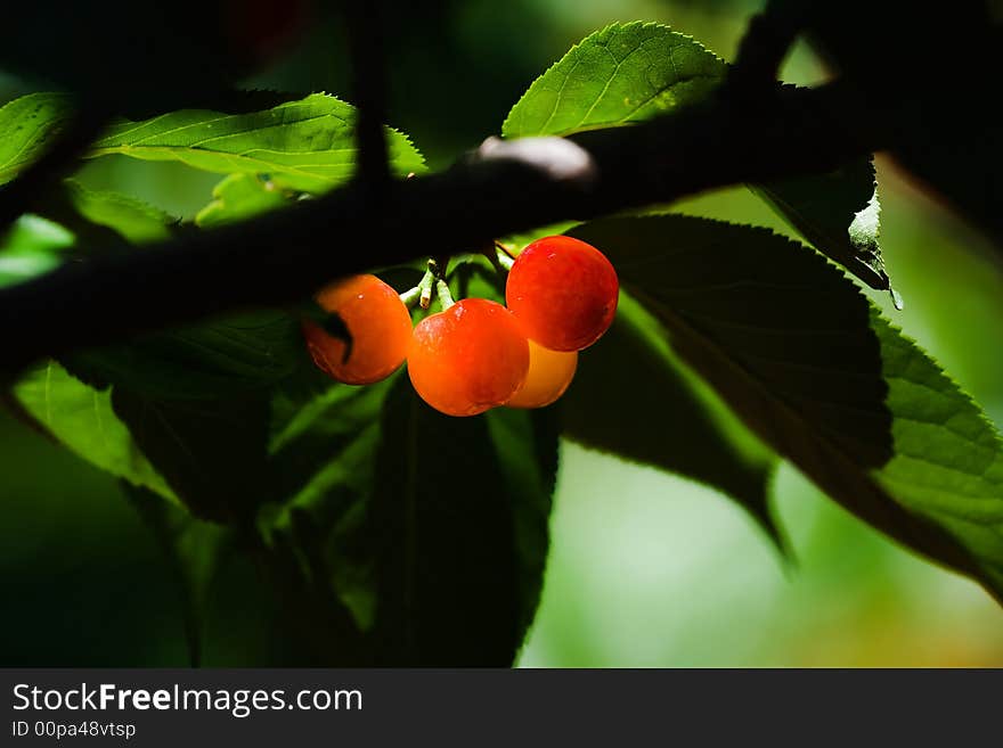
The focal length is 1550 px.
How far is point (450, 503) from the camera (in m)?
0.30
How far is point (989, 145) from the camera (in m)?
0.17
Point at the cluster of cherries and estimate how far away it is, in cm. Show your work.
Position in the image: (476, 331)
Edges: (312, 356), (616, 309)
Span in the image = √((616 - 312)² + (356 - 309)²) = 308 px
Physical span ≈ 4.8 cm
Distance from the camera = focal length · physical span / span in the image = 1550 · 4.8 / 308 = 24.2 cm
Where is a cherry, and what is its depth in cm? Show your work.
Position in the image: (467, 358)
Edges: (414, 386), (520, 330)
Span in the image = √((520 - 414)² + (386 - 330)²) = 120 px
Physical span ≈ 1.9 cm
Distance from the camera = focal length · physical span / span in the image = 1550 · 1.9 / 120 = 24.5 cm
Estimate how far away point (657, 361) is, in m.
0.32
